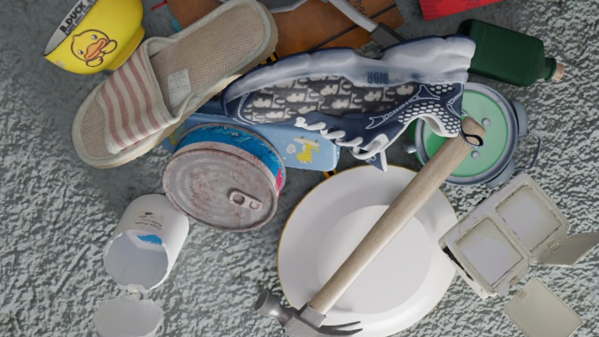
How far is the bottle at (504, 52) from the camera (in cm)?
96.5
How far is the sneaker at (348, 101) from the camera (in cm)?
83.6
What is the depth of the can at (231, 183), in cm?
90.3
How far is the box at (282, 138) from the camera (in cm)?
90.2
